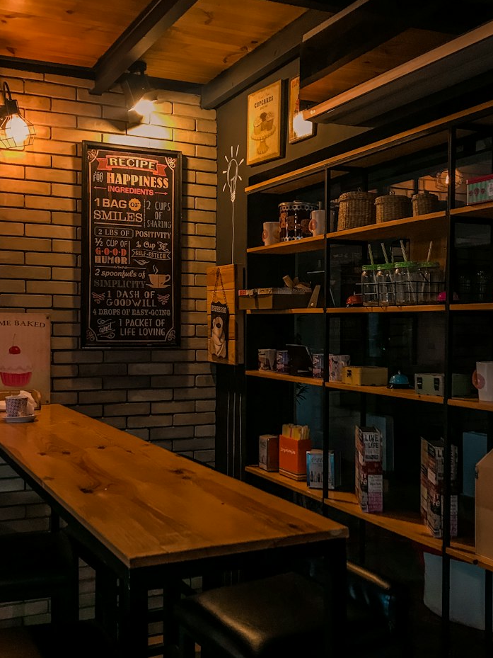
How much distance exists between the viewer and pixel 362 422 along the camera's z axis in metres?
3.46

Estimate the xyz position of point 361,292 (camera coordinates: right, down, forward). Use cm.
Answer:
(50, -16, 329)

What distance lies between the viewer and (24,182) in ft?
13.2

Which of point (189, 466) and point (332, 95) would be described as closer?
point (189, 466)

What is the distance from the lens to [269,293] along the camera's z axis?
11.7 ft

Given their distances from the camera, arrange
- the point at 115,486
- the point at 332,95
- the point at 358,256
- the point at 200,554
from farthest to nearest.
1. the point at 358,256
2. the point at 332,95
3. the point at 115,486
4. the point at 200,554

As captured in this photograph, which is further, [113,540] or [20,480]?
[20,480]

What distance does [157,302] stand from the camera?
14.2 feet

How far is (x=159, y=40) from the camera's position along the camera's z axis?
12.2 feet

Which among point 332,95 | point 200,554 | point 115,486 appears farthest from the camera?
point 332,95

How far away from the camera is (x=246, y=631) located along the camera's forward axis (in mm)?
1813

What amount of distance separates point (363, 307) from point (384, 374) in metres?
0.29

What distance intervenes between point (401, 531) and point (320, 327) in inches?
50.3

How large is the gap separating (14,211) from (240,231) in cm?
120

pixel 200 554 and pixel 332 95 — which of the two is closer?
pixel 200 554

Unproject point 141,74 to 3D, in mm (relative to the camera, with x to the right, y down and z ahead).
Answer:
(-552, -1329, 3977)

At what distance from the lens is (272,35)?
11.8 feet

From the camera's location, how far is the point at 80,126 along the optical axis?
13.7 ft

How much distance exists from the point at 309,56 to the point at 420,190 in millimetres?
730

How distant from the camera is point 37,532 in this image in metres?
2.61

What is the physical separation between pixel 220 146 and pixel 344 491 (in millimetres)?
2176

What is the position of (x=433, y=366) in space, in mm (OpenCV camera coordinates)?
(779, 157, 3169)

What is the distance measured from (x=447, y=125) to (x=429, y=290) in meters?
0.60
